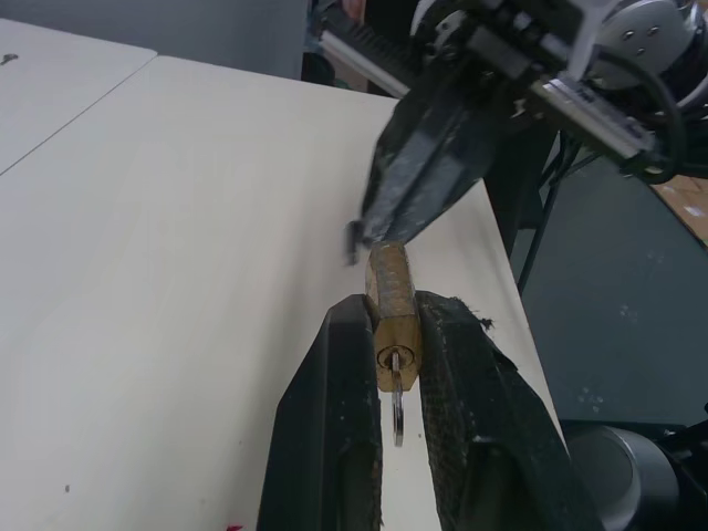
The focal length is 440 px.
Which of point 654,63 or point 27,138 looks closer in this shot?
point 654,63

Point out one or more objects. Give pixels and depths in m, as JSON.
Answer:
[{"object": "brass padlock", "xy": [391, 312], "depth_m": 0.090}]

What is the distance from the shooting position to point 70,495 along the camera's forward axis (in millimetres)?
169

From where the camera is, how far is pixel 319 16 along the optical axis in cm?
14.2

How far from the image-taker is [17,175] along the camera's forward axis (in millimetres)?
308

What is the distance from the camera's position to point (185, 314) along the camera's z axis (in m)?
0.243

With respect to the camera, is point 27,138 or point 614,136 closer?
point 614,136

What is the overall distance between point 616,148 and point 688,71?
5.55 inches

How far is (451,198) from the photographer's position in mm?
126

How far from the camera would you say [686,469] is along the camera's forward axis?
0.338m

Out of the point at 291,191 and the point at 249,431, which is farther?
the point at 291,191

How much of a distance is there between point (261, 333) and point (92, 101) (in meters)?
0.318

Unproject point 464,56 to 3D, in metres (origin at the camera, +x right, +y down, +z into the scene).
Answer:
(0.032, -0.062, 0.127)

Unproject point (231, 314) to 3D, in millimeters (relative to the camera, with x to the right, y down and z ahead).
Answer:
(-69, 27, 249)

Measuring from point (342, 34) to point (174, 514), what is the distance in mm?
189

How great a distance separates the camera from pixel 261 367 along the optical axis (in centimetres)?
22.7

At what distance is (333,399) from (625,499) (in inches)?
13.53

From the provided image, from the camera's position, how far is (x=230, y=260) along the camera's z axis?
279mm
